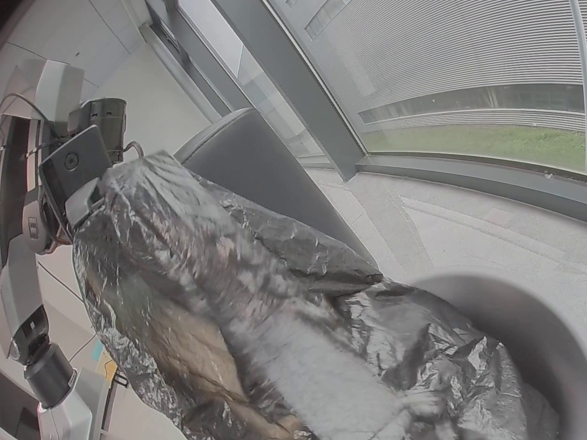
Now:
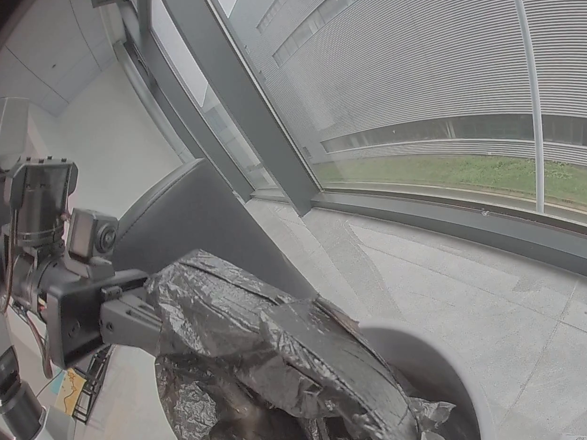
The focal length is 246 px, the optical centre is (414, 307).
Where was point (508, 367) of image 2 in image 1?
hidden
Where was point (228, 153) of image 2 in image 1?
[268, 124]
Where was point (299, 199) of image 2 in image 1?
[345, 163]
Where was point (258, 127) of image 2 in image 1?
[301, 91]
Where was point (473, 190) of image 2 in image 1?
[534, 152]
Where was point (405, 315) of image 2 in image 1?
hidden
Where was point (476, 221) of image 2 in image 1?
[537, 185]
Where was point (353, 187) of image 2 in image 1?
[401, 150]
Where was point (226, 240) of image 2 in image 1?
[278, 189]
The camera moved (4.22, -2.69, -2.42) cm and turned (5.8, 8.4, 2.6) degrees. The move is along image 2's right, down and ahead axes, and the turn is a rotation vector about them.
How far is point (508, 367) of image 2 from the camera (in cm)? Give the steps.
In image 1: hidden, so can't triangulate
Depth ≈ 39.6 cm
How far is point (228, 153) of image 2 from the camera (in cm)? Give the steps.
In image 1: (268, 124)
Lens distortion: too large to triangulate
Depth ≈ 163.8 cm
